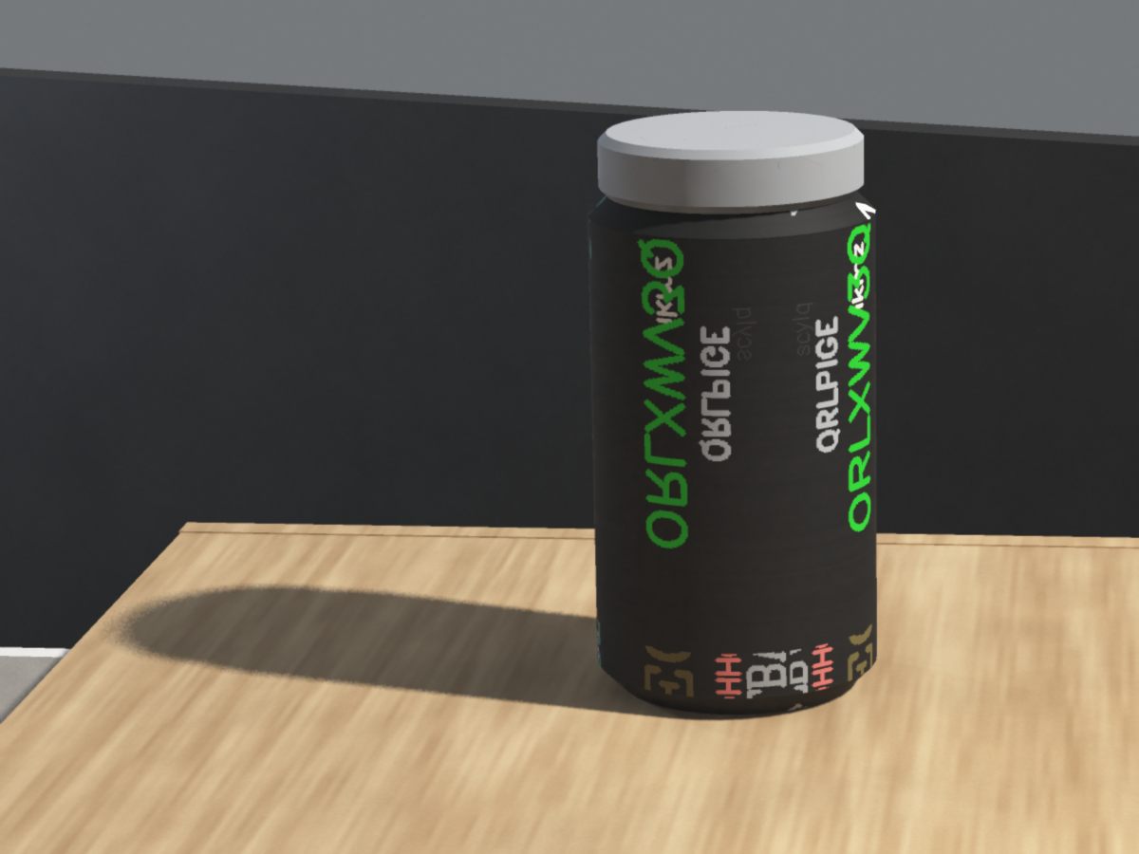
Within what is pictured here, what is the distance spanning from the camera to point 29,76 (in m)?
1.542

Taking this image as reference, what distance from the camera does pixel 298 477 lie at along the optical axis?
1.515 metres

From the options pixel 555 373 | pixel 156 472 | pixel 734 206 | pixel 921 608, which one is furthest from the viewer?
pixel 156 472

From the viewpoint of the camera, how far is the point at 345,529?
1.039 meters

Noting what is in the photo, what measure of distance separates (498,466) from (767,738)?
62.2cm

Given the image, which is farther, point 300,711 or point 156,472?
point 156,472

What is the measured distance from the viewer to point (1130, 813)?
2.604 feet

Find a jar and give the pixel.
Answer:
[734, 410]

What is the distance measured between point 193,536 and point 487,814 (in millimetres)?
257

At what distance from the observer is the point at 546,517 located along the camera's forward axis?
1.458m

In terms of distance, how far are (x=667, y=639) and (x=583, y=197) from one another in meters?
0.573

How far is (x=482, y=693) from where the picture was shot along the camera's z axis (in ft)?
2.915

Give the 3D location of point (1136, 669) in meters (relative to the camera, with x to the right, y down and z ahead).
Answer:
(0.141, 0.060, 0.895)

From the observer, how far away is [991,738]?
846mm

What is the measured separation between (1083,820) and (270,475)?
0.772 m

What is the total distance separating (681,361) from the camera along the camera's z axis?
84.4 cm

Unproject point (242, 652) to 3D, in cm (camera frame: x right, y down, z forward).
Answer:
(-8.4, 5.8, 92.6)

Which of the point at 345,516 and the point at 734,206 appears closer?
the point at 734,206
